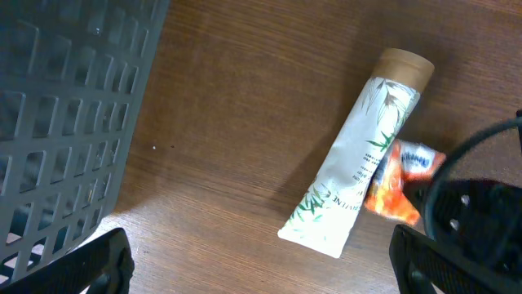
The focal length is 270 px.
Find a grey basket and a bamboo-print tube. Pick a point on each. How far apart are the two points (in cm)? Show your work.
Grey basket: at (78, 44), depth ≈ 17.3 cm
Bamboo-print tube: at (320, 224), depth ≈ 26.3 cm
Gap across the image ≈ 23.0 cm
Depth gap = 26.3 − 17.3 = 9.0 cm
Total distance = √(gap across the image² + depth gap²) = √(23.0² + 9.0²) = 24.7 cm
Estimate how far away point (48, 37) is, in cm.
14.9
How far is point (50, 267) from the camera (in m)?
0.065
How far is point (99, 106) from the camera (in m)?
0.218
